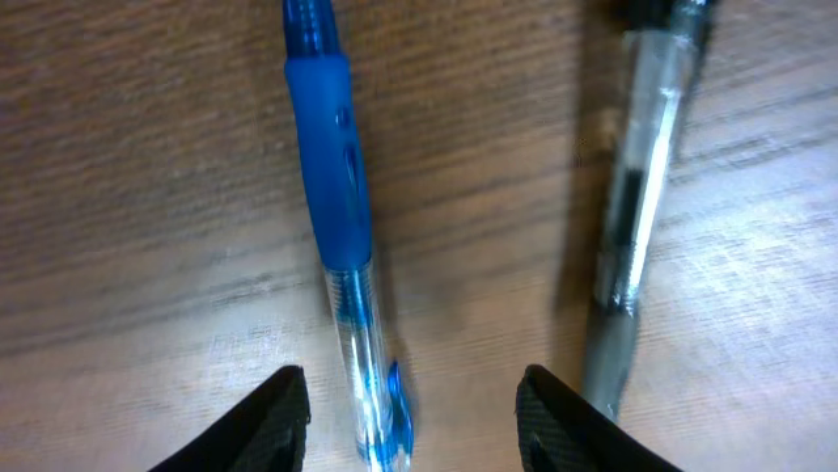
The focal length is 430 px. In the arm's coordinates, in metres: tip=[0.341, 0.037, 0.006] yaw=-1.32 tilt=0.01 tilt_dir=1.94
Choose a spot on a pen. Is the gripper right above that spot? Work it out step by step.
Pen: pixel (318, 63)
Spot straight below the gripper: (417, 342)
Gap right in the picture ≈ -0.016 m
Gap up in the picture ≈ 0.067 m
Picture right, in the arm's axes = (cos(yaw), sin(yaw)) = (cos(-1.32), sin(-1.32)) = (0.248, -0.969)
Picture up, in the arm's axes = (-sin(yaw), cos(yaw)) = (0.969, 0.248)
Move = gap right × picture right + gap up × picture up = -0.016 × (0.248, -0.969) + 0.067 × (0.969, 0.248) = (0.061, 0.032) m
New position = tip + move = (0.341, 0.037) + (0.061, 0.032) = (0.402, 0.069) m
Distance to move = √(0.061² + 0.032²) = 0.069 m
Lined up (within 0.02 m)? 0.069 ≥ 0.02, so no
